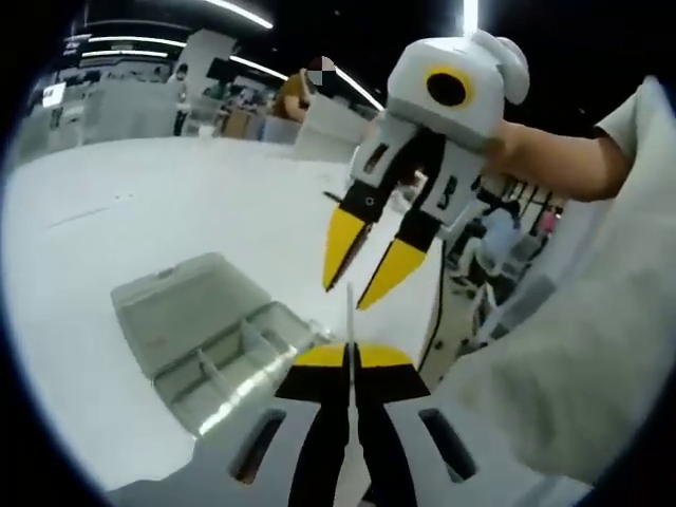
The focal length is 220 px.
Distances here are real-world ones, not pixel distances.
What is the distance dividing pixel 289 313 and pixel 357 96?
213.06 inches

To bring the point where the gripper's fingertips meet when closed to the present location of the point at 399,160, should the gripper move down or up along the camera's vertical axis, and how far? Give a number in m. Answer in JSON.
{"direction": "up", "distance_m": 0.108}

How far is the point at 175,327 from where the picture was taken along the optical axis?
166mm

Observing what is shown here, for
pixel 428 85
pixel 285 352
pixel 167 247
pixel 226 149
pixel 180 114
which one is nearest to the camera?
pixel 428 85

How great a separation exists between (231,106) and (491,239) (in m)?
4.480

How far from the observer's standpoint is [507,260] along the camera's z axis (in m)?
2.023

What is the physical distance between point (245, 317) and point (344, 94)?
526.2 cm

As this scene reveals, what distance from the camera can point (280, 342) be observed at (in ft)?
0.769

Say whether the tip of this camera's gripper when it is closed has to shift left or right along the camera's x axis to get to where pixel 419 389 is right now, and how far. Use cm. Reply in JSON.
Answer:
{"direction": "right", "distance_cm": 2.7}

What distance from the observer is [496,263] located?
2051mm

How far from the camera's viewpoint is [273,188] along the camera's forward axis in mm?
619

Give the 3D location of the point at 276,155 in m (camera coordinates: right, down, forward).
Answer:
(-0.350, -0.443, 1.001)

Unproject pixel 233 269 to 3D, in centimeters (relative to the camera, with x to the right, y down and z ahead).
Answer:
(-14.3, 3.0, 25.5)

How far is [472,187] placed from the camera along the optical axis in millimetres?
124

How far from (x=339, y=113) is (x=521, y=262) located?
2.356 meters

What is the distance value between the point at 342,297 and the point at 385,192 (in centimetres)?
24.6

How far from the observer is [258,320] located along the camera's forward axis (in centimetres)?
21.1

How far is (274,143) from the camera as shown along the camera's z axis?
133.7cm

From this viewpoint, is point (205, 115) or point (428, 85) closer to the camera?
point (428, 85)

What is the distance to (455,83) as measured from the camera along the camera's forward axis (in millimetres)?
84

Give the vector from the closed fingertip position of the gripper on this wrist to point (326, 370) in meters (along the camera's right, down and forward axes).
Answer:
(-0.006, 0.000, -0.043)

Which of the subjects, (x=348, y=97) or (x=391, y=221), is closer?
(x=391, y=221)

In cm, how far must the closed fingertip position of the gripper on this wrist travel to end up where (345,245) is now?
5.2

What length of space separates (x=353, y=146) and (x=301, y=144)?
575 mm

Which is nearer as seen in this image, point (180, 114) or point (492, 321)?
point (492, 321)

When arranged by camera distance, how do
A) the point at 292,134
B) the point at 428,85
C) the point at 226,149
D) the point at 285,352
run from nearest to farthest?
the point at 428,85 → the point at 285,352 → the point at 226,149 → the point at 292,134

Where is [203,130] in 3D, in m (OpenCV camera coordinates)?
(-0.617, -0.495, 0.719)
